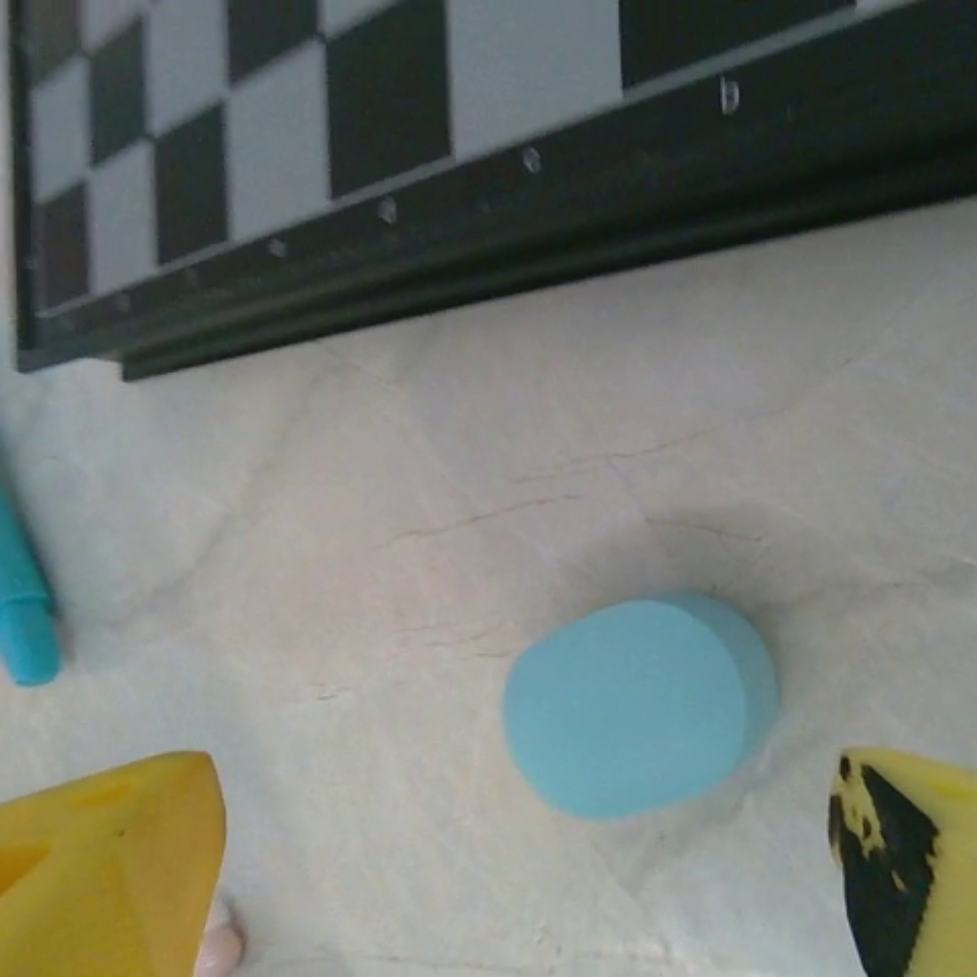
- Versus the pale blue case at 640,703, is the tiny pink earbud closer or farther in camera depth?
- farther
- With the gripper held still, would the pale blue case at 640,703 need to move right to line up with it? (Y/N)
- N
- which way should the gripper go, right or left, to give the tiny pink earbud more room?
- right
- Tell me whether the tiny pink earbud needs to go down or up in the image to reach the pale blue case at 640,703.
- up
